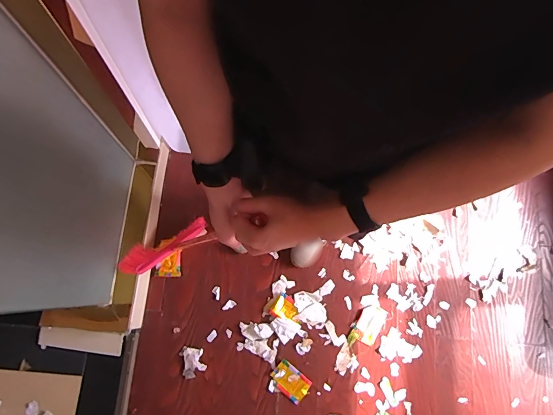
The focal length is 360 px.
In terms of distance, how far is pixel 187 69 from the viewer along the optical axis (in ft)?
1.222

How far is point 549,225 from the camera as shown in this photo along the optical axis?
1533 millimetres

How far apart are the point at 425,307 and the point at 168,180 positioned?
3.657 feet

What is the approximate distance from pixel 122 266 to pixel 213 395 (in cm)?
54.6

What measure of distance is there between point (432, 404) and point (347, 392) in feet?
1.020

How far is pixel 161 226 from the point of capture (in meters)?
1.329

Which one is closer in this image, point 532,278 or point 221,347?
point 221,347

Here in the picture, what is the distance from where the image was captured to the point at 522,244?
1.469 m

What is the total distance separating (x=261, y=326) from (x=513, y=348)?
39.24 inches

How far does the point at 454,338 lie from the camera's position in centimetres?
133.8

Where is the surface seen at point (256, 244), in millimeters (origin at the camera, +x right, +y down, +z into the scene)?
(-25, 48, 455)

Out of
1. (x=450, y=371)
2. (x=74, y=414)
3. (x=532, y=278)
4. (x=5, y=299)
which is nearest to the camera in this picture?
(x=5, y=299)

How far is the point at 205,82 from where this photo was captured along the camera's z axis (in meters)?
0.384

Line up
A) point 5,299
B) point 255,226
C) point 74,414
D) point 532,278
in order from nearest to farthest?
point 255,226, point 5,299, point 74,414, point 532,278

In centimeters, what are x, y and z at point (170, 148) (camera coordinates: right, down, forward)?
(-41.3, -22.6, 139.9)

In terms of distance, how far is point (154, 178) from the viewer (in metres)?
1.338

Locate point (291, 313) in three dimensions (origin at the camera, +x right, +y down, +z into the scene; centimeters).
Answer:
(5.5, 39.5, 130.4)

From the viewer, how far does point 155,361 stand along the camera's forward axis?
123.1cm

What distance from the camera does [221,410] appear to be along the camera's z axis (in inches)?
47.19

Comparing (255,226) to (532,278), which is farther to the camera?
(532,278)

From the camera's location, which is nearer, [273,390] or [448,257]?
[273,390]

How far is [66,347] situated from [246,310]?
2.047 feet

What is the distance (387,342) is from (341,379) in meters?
0.222
